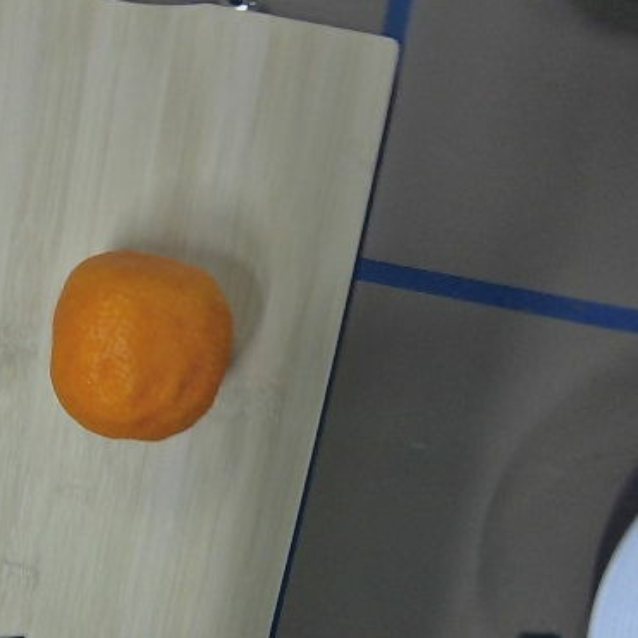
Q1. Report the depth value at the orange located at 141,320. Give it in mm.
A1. Close to 277mm.

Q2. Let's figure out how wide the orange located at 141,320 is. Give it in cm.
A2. Looks like 6.5cm.

